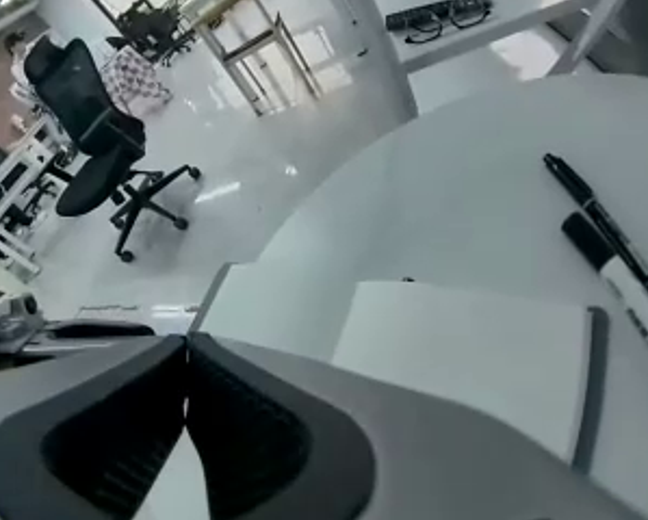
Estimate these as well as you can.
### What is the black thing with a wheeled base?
It is an office chair.

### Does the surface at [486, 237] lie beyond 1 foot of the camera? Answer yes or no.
No.

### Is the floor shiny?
Yes, the floor reflects light.

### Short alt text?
Gripper over a white office table

